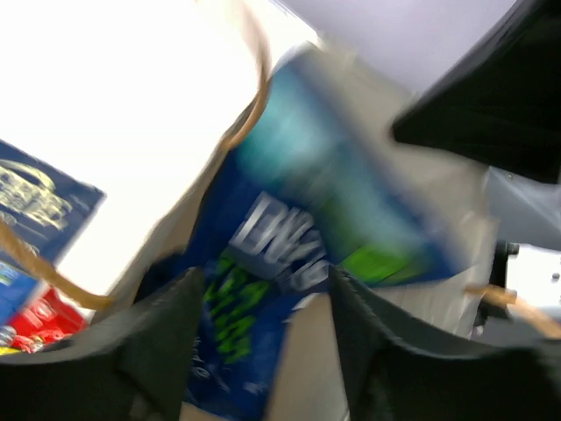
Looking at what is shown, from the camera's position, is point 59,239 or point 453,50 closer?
point 59,239

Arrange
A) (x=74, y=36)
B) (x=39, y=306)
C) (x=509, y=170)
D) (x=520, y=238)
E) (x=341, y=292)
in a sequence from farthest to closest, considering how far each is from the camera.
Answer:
1. (x=520, y=238)
2. (x=74, y=36)
3. (x=39, y=306)
4. (x=509, y=170)
5. (x=341, y=292)

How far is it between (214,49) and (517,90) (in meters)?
0.418

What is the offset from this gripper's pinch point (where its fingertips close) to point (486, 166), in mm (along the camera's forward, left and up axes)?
(10, -102, 46)

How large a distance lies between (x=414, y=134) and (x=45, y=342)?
34.8 centimetres

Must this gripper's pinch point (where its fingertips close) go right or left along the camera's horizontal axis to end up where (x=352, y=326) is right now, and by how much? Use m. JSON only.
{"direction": "right", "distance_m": 0.030}

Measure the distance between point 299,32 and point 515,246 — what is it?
0.413m

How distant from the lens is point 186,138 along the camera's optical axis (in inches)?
16.41

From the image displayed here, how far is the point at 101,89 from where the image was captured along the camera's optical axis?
0.396 m

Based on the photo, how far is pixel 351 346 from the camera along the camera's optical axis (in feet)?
0.373

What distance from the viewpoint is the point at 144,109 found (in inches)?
16.05

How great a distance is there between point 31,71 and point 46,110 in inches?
1.93

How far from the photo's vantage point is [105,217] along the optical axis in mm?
366

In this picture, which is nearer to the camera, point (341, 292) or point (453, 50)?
point (341, 292)

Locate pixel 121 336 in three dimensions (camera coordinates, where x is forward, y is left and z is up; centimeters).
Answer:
(7.6, 3.7, -2.8)

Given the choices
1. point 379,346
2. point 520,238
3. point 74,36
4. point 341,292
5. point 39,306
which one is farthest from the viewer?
point 520,238

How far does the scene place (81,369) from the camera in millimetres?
58

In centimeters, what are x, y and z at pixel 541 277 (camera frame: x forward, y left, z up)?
(31.0, -23.4, -5.9)

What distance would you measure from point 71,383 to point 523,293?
36.5cm

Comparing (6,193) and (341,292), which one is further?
(6,193)

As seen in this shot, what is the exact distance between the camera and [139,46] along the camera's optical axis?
424mm

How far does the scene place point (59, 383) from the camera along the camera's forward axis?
0.053 metres

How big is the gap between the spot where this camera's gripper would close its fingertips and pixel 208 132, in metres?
0.320

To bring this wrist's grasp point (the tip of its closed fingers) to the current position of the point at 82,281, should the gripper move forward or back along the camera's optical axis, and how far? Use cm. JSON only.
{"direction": "forward", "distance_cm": 19.7}

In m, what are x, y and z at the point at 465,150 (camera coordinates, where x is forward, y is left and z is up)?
(0.160, -0.085, 0.030)

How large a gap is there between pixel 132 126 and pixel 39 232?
0.151m

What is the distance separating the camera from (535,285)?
12.18 inches
